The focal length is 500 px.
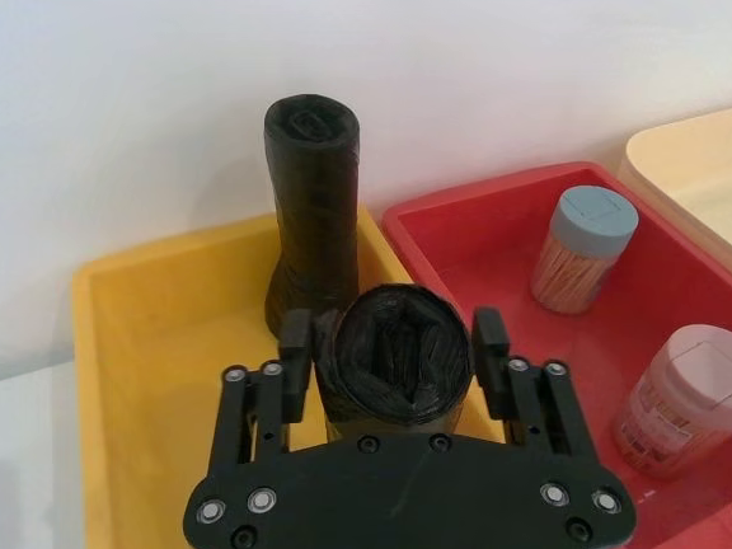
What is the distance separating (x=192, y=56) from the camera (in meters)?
0.248

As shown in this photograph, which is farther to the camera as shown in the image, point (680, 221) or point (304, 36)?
point (680, 221)

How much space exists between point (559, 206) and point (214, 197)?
224mm

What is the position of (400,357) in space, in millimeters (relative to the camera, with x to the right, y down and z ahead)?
(11, 26, 157)

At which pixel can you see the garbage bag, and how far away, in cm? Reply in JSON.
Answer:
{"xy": [390, 364], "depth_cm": 15.6}

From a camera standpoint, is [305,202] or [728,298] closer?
[305,202]

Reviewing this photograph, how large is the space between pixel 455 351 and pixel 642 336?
272mm

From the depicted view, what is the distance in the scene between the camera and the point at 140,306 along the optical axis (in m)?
0.326

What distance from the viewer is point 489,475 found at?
0.345 feet

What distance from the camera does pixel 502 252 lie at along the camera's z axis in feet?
1.388

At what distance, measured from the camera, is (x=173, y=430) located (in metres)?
0.300

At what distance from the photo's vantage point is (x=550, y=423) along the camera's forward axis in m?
0.139

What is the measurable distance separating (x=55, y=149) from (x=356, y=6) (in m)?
0.170

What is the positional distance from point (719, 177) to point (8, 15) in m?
0.586

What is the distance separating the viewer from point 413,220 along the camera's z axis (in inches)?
14.01

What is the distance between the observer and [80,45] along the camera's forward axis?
8.87 inches

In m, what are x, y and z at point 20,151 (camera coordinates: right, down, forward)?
(-0.170, -0.061, 0.249)

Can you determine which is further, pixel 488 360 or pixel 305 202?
pixel 305 202
